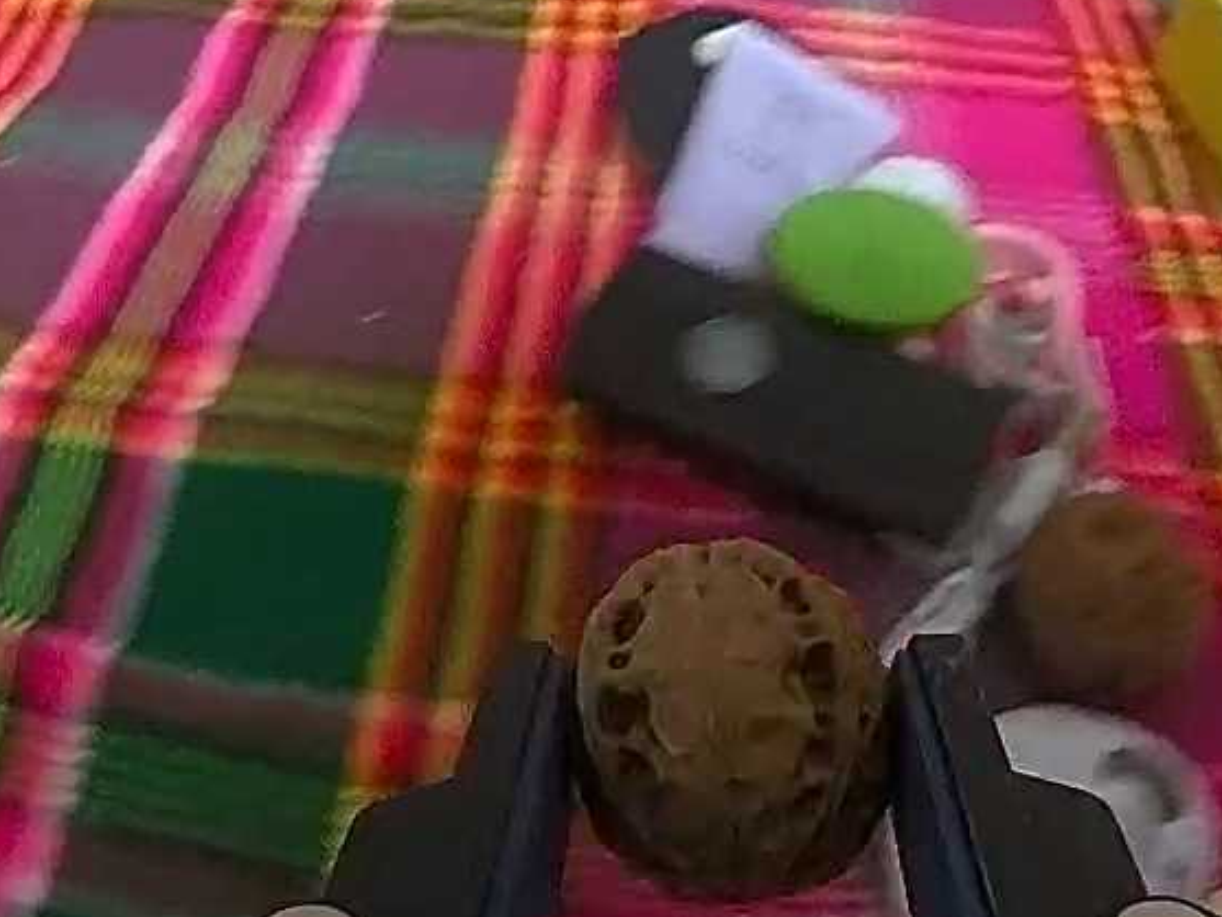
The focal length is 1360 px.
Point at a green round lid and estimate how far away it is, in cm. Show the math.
Location: (863, 255)
Edges: (770, 234), (979, 286)
Span in the image = sqrt((979 - 770)^2 + (286 - 234)^2) = 215 px
Actual span: about 3.3 cm
Distance = focal length * actual span / span in the image = 1360 * 3.3 / 215 = 20.9 cm
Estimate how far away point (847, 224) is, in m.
0.214
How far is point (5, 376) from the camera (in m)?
0.209
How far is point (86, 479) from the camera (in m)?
0.196
